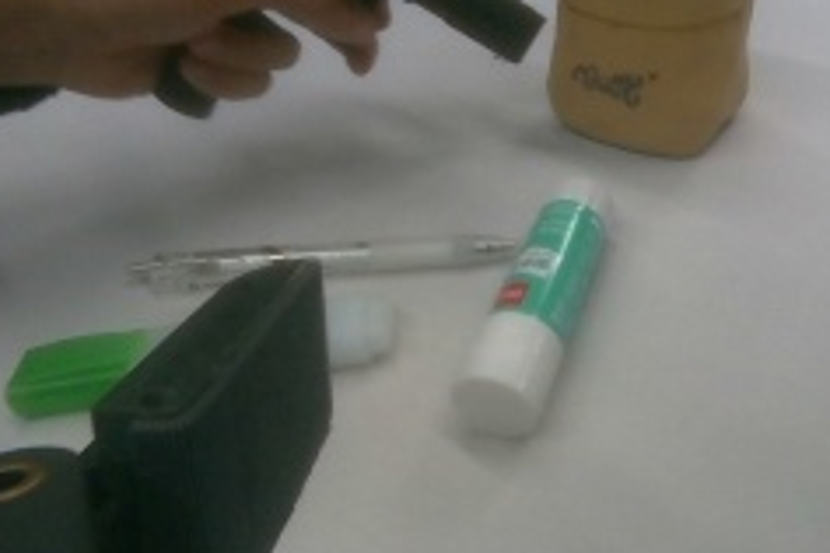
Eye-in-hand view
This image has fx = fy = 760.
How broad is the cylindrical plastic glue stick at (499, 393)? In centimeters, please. Approx. 2.5 cm.
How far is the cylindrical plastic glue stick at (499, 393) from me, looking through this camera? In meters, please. Approx. 0.204 m.
